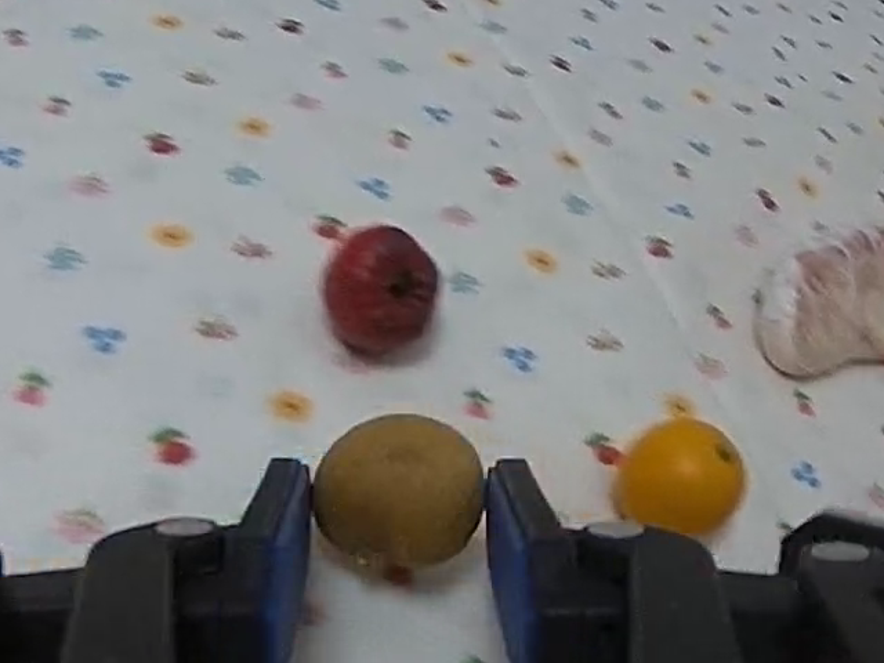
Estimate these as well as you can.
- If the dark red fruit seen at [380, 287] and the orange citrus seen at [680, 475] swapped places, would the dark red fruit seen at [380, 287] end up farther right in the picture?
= yes
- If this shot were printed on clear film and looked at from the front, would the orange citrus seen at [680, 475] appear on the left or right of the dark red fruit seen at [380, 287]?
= right
